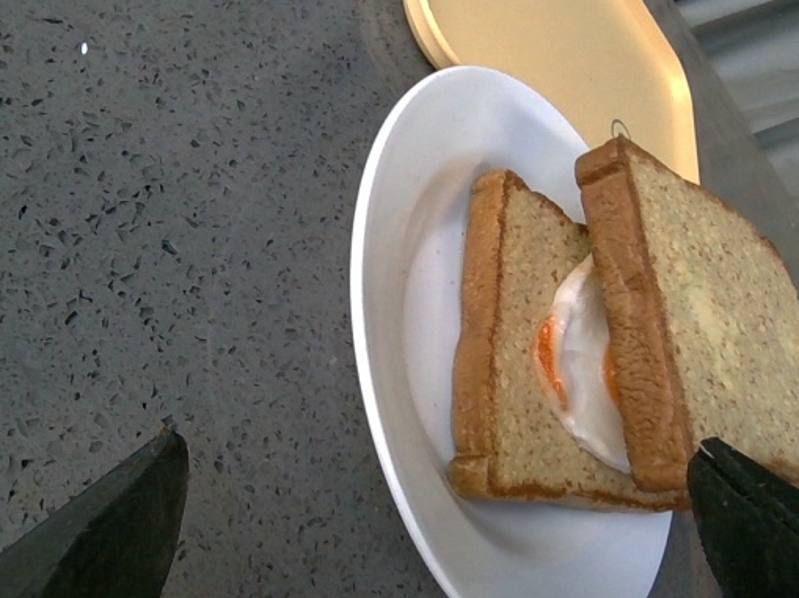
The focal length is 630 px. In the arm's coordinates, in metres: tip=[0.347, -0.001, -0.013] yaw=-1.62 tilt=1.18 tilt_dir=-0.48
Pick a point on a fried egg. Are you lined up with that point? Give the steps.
Fried egg: at (583, 363)
Spot straight below the gripper: (204, 504)
Offset right in the picture ≈ 0.109 m
Offset up in the picture ≈ 0.058 m
Picture right, in the arm's axes = (cos(yaw), sin(yaw)) = (cos(-1.62), sin(-1.62)) = (-0.049, -0.999)
Picture up, in the arm's axes = (-sin(yaw), cos(yaw)) = (0.999, -0.049)
Move = offset right × picture right + offset up × picture up = 0.109 × (-0.049, -0.999) + 0.058 × (0.999, -0.049) = (0.053, -0.112) m
Goal = tip + move = (0.347, -0.001) + (0.053, -0.112) = (0.400, -0.113) m
Distance to move = √(0.053² + (-0.112)²) = 0.124 m
Lined up (within 0.02 m)? 0.124 ≥ 0.02, so no
